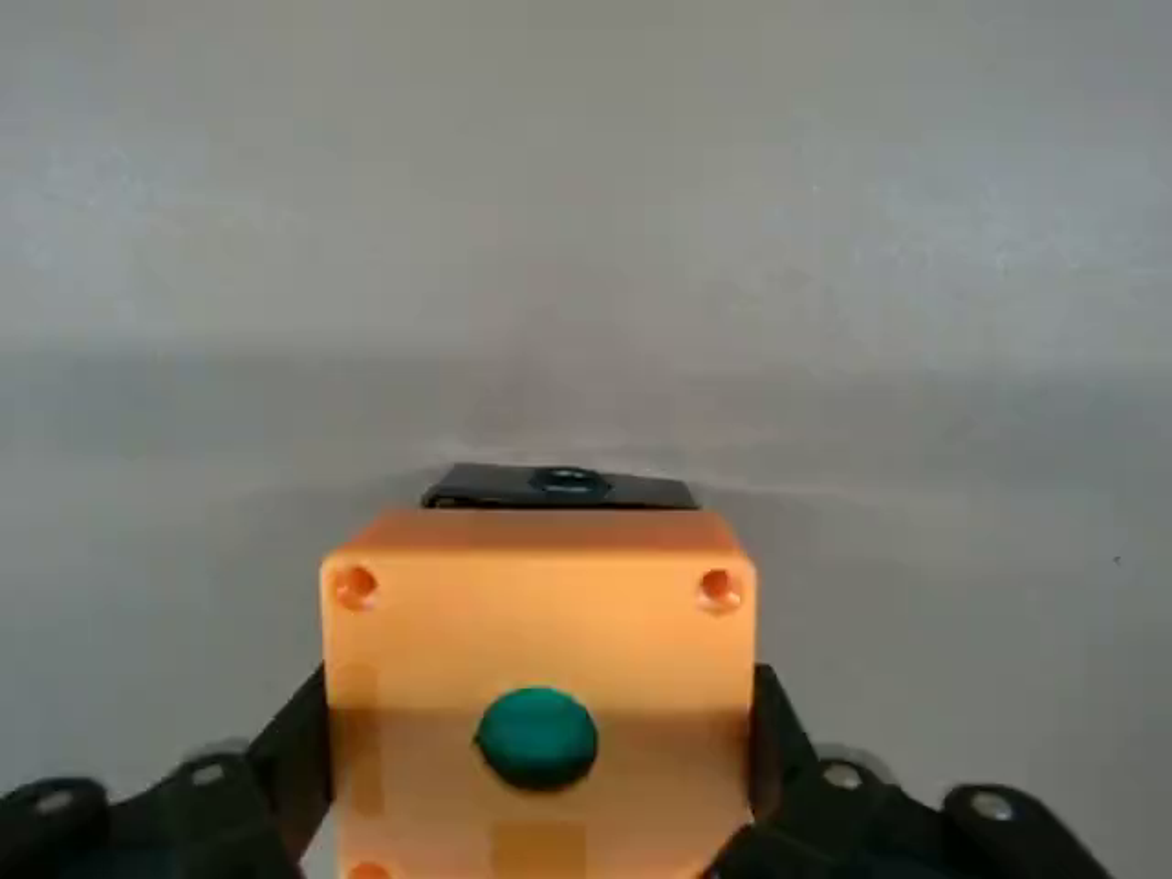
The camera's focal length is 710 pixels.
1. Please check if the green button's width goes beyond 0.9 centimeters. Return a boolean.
True
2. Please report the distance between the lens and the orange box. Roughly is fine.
12 centimeters
